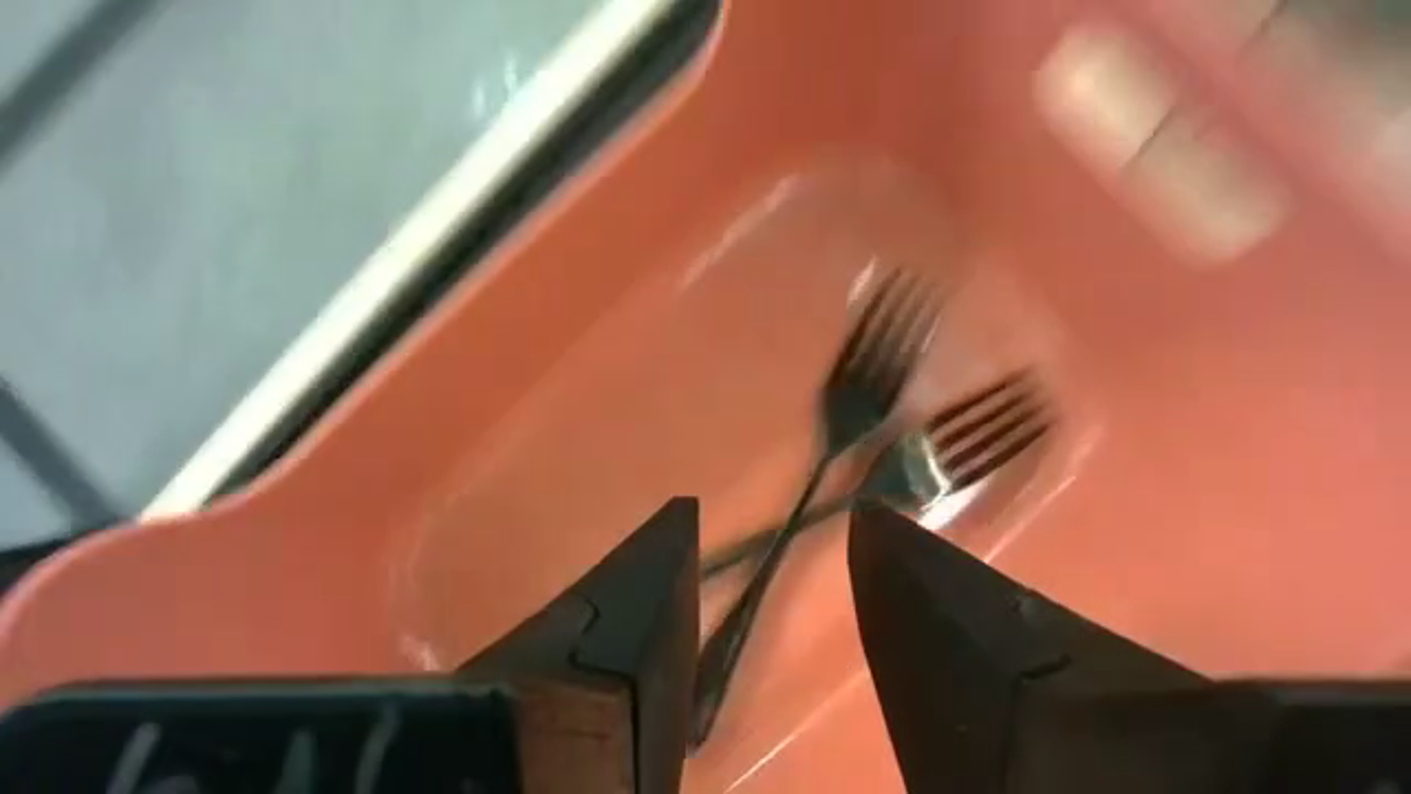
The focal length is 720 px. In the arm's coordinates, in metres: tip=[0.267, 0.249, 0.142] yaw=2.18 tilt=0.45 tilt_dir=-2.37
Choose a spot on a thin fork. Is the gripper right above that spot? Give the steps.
Thin fork: pixel (889, 338)
Where the gripper would land: (776, 498)
Error right in the picture ≈ 0.039 m
Error up in the picture ≈ 0.054 m
Picture right, in the arm's axes = (cos(yaw), sin(yaw)) = (cos(2.18), sin(2.18)) = (-0.572, 0.820)
Picture up, in the arm's axes = (-sin(yaw), cos(yaw)) = (-0.820, -0.572)
Move = error right · picture right + error up · picture up = 0.039 · (-0.572, 0.820) + 0.054 · (-0.820, -0.572) = (-0.067, 0.001) m
New position = tip + move = (0.267, 0.249) + (-0.067, 0.001) = (0.200, 0.250) m
Distance to move = √((-0.067)² + 0.001²) = 0.067 m
Lined up (within 0.02 m)? 0.067 ≥ 0.02, so no
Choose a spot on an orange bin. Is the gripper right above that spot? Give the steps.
Orange bin: pixel (1026, 146)
Where the gripper would land: (776, 498)
Error right in the picture ≈ 0.087 m
Error up in the picture ≈ 0.120 m
Picture right, in the arm's axes = (cos(yaw), sin(yaw)) = (cos(2.18), sin(2.18)) = (-0.572, 0.820)
Picture up, in the arm's axes = (-sin(yaw), cos(yaw)) = (-0.820, -0.572)
Move = error right · picture right + error up · picture up = 0.087 · (-0.572, 0.820) + 0.120 · (-0.820, -0.572) = (-0.148, 0.003) m
New position = tip + move = (0.267, 0.249) + (-0.148, 0.003) = (0.119, 0.252) m
Distance to move = √((-0.148)² + 0.003²) = 0.148 m
Lined up (within 0.02 m)? 0.148 ≥ 0.02, so no
